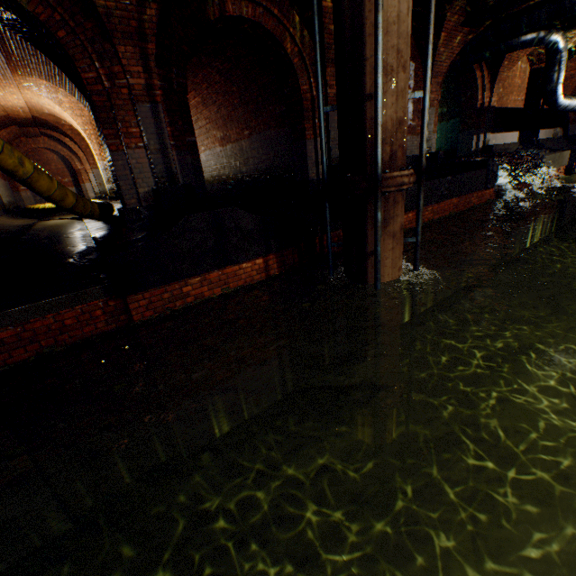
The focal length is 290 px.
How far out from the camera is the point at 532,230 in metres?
14.5

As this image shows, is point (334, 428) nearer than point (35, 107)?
Yes

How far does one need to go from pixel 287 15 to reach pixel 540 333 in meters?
11.9

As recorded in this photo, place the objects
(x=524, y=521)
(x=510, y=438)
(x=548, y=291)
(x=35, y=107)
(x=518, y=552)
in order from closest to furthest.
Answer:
(x=518, y=552)
(x=524, y=521)
(x=510, y=438)
(x=548, y=291)
(x=35, y=107)

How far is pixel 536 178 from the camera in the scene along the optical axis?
13.1 m

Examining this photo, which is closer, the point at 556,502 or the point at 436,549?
the point at 436,549

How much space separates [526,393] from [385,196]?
7049 mm

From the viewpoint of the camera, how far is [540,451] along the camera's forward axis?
6.01 meters

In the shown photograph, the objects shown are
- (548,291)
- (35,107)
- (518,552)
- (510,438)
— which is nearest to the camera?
(518,552)

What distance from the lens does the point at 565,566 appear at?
14.7ft

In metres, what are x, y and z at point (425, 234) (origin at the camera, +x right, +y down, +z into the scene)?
(4.23, -1.62, 8.85)

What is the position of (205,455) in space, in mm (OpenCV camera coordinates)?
(-1650, 3346, 5751)

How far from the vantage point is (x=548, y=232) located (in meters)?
16.2

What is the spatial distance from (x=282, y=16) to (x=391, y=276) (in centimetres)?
676

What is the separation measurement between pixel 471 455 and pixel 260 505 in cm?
452

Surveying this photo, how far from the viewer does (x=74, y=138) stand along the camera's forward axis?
53.5 ft

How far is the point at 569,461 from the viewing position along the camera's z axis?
5724 mm

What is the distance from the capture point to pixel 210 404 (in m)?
5.76

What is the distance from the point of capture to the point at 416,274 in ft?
16.7

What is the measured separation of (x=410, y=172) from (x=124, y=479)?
720 centimetres

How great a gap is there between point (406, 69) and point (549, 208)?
16.7 meters

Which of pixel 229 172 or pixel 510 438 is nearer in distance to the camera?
pixel 510 438

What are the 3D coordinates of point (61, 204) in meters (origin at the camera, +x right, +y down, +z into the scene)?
(-4.32, -1.60, 5.50)
